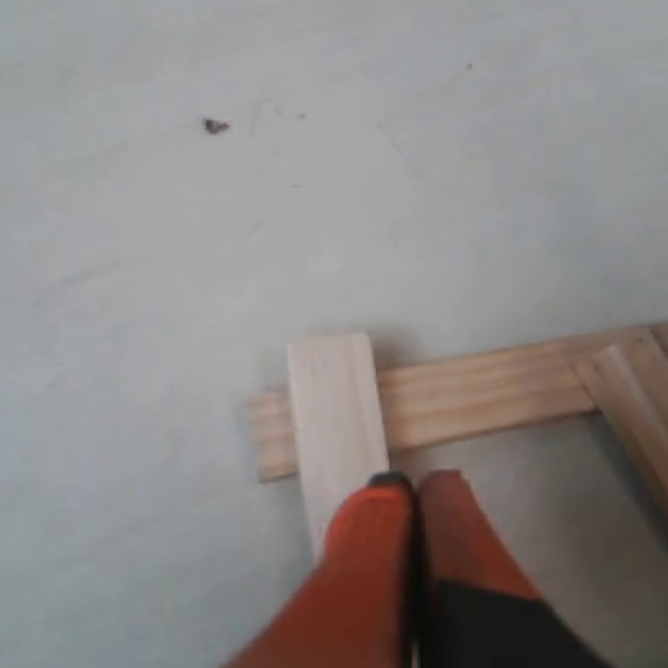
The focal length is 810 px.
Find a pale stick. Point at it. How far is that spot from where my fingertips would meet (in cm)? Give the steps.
Where the fingertips would meet: pixel (420, 531), depth ≈ 12.0 cm
Pale stick: pixel (338, 426), depth ≈ 16.8 cm
Forward = object depth - fingertip depth = 16.8 - 12.0 = 4.8 cm
Right of the fingertips ≈ -1.6 cm
Down from the fingertips ≈ -0.9 cm
Total distance = sqrt(forward^2 + right^2 + down^2) = sqrt(4.8^2 + (-1.6)^2 + (-0.9)^2) = 5.1 cm
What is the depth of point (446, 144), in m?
0.209
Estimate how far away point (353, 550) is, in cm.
9.1
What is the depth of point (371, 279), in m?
0.191
